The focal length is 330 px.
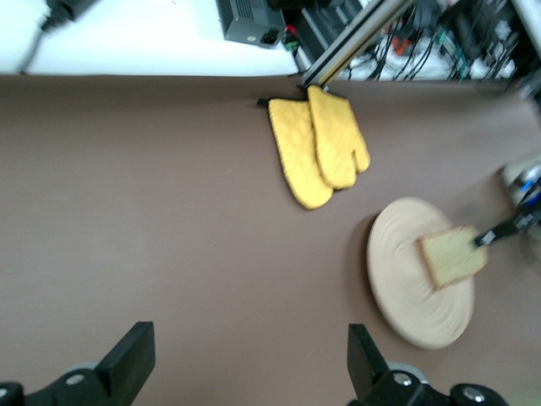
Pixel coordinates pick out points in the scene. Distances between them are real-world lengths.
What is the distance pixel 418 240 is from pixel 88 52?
708mm

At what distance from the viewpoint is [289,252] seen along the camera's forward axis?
57.3 cm

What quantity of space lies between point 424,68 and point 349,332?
1068 millimetres

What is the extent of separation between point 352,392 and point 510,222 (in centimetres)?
53.4

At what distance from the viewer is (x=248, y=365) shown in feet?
1.574

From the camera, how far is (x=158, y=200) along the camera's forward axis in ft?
1.616

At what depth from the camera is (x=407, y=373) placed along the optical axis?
106mm

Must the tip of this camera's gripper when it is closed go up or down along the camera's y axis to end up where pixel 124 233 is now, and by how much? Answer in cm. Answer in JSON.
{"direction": "up", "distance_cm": 2.4}

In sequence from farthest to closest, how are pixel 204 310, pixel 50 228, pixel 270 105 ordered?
1. pixel 270 105
2. pixel 204 310
3. pixel 50 228

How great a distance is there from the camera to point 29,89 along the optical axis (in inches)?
17.84

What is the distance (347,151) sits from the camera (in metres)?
0.674

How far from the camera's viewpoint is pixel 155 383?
0.417 metres

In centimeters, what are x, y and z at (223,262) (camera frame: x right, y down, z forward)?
(-7.7, 8.7, 51.1)

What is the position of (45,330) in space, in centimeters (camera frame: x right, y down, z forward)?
(-26.8, 14.5, 38.2)

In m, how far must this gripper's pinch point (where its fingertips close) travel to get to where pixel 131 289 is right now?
0.332

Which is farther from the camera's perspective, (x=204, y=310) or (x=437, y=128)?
(x=437, y=128)

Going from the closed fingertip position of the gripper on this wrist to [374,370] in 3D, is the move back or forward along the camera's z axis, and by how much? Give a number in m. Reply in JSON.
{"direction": "back", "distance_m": 0.050}

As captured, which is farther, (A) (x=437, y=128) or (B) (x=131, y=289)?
(A) (x=437, y=128)

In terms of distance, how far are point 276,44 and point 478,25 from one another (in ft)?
3.053

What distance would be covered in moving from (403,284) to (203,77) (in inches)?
21.72

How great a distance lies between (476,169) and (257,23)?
751mm

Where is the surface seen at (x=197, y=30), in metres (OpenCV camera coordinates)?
(-0.145, -0.337, 0.625)

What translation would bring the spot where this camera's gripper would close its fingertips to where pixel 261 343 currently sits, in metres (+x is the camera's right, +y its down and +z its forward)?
(-0.007, 0.148, 0.336)

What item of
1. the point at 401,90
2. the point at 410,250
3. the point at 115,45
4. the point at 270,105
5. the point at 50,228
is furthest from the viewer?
the point at 401,90

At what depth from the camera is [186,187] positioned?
51.9 cm

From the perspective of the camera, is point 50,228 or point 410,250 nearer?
point 50,228

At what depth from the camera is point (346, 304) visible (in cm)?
59.5
